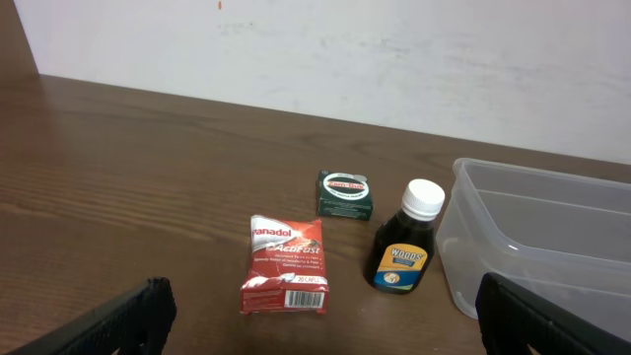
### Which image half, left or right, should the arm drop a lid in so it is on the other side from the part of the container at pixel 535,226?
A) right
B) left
B

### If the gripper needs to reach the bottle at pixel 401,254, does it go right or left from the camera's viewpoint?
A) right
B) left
A

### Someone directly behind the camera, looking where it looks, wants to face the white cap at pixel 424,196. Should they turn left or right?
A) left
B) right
B

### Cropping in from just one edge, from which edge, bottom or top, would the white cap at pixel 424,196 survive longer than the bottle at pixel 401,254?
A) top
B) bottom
B

